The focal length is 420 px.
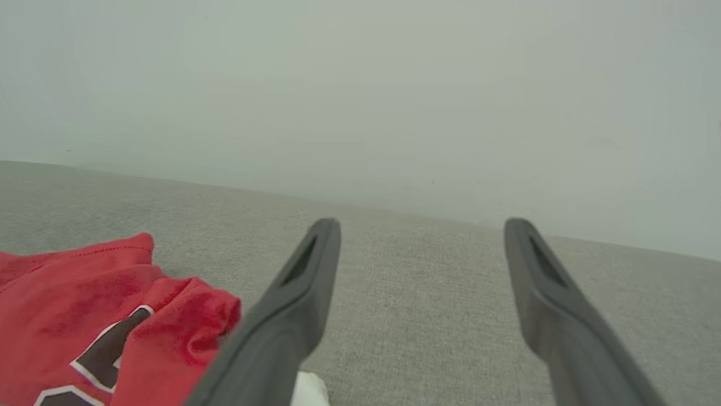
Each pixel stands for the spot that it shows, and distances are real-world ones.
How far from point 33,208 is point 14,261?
14.1 cm

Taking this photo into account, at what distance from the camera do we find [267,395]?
7.0 cm

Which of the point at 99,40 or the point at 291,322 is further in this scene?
the point at 99,40

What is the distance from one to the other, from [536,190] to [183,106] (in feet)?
1.89

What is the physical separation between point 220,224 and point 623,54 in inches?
20.75

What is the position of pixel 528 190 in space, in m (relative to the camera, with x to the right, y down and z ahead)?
(0.254, -0.020, 0.603)

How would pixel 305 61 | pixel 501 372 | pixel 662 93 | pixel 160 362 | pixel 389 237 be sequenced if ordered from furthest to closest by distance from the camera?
pixel 305 61, pixel 662 93, pixel 389 237, pixel 501 372, pixel 160 362

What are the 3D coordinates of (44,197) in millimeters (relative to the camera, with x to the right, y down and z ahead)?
(-333, -5, 475)

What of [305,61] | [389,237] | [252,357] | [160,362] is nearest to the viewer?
[252,357]

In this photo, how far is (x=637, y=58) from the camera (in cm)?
49.3

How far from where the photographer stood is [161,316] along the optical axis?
221 millimetres

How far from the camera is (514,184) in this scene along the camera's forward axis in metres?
0.61

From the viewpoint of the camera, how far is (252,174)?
0.72m

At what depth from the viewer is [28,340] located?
222mm

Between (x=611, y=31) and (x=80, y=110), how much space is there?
0.85 metres

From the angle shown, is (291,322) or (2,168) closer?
(291,322)

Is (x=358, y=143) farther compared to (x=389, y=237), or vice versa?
(x=358, y=143)

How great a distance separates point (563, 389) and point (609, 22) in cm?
57.1

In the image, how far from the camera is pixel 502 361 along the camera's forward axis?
260 millimetres

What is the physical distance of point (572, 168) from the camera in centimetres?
57.1

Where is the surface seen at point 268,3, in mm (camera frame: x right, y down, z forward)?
(-128, -280, 602)

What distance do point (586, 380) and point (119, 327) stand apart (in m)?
0.23

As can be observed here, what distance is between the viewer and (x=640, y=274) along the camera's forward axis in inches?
14.25
